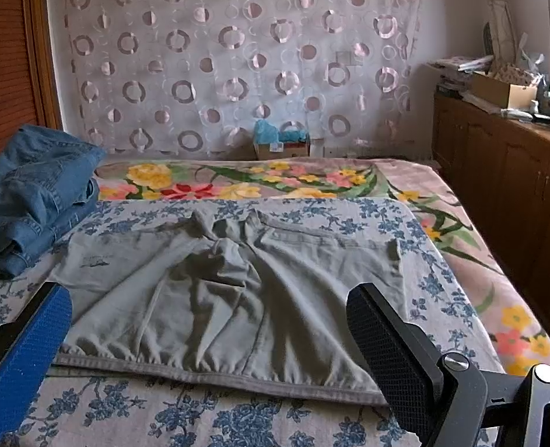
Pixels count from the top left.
Prompt: What depth does the camera see the point at (159, 204) at?
Response: roughly 576 millimeters

Prompt: Depth of the point at (398, 278) from the viewer?
Response: roughly 390 millimeters

Prompt: Say the depth of the point at (329, 380).
Response: roughly 266 millimeters

Prompt: Give me the depth of the point at (484, 311).
Response: roughly 663 millimeters

Prompt: Estimate depth: the point at (292, 92).
Response: roughly 2000 millimeters

